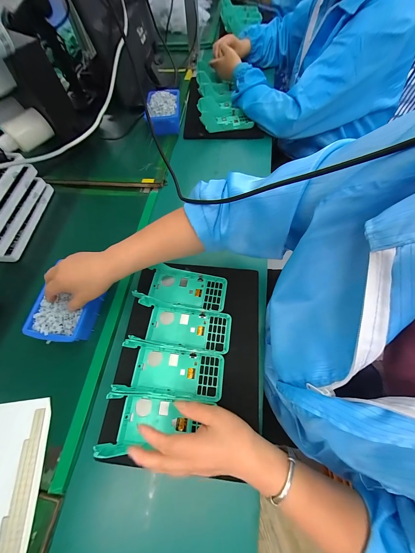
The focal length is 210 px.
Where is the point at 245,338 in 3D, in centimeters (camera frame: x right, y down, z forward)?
(7.7, 12.5, 42.2)

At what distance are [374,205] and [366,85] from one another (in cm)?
65.3

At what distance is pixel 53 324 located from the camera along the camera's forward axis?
1.160 feet

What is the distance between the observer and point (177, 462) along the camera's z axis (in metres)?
0.24

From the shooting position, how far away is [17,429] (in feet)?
1.11

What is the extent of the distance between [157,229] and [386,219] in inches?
10.35

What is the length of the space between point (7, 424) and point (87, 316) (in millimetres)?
205

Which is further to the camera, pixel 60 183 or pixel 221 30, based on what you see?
pixel 221 30

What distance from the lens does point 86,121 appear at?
2.007ft

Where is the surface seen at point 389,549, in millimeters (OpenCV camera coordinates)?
(176, 264, 203)

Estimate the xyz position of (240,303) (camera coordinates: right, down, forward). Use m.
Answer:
(0.068, 0.055, 0.429)

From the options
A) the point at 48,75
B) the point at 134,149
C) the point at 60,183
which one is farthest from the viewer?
the point at 134,149

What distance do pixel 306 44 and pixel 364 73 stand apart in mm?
254

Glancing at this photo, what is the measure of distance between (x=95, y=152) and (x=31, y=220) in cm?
36.9

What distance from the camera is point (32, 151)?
56.5 centimetres

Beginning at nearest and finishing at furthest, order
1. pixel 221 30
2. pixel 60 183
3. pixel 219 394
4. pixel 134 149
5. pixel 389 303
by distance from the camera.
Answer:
pixel 389 303, pixel 219 394, pixel 60 183, pixel 134 149, pixel 221 30

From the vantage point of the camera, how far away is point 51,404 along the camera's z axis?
352mm

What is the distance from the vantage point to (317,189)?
0.22m

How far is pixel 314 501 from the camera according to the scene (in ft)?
0.76

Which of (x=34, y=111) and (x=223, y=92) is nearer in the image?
(x=34, y=111)

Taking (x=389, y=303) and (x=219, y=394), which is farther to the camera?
(x=219, y=394)

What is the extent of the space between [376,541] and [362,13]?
94.2 centimetres

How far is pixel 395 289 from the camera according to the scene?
150 millimetres
